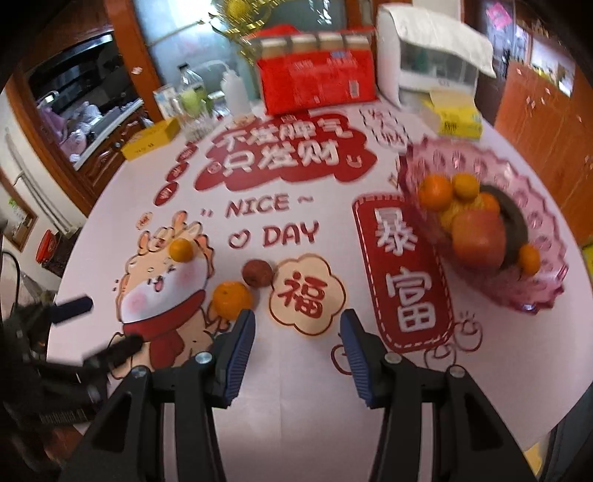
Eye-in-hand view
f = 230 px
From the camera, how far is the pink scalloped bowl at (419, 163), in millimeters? 245 mm.
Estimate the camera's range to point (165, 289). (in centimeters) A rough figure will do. About 26 cm from the camera.
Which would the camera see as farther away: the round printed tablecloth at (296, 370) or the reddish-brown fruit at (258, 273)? the reddish-brown fruit
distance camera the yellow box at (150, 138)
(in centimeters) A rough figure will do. Looks like 47 cm.
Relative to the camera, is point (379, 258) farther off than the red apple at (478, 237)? Yes.
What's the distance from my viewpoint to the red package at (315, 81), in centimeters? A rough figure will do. Looks like 40 cm.
